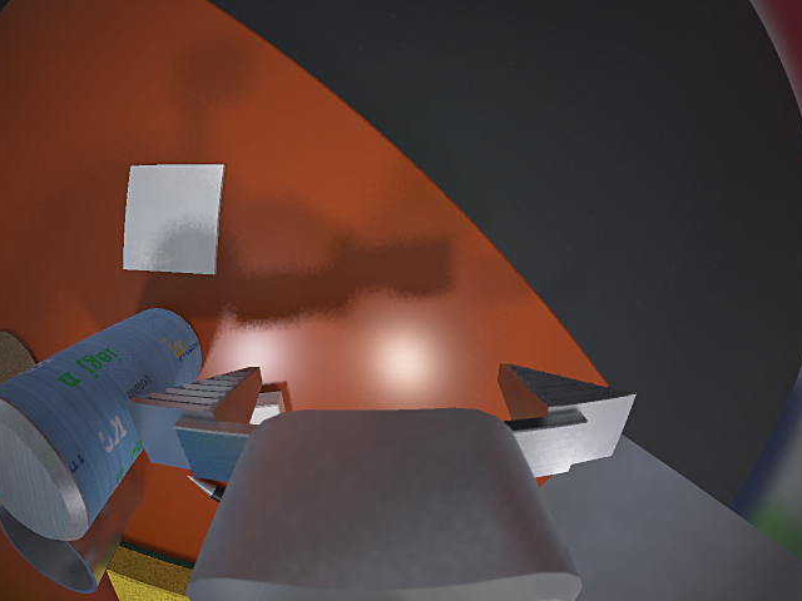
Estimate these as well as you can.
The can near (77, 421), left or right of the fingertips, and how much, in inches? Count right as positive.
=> -3.5
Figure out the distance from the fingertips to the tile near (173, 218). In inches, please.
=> 5.5
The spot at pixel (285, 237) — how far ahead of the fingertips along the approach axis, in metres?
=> 0.059
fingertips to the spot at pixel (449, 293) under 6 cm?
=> no
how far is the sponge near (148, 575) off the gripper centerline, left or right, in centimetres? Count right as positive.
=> -18.9
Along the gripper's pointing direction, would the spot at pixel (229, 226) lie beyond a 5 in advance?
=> no
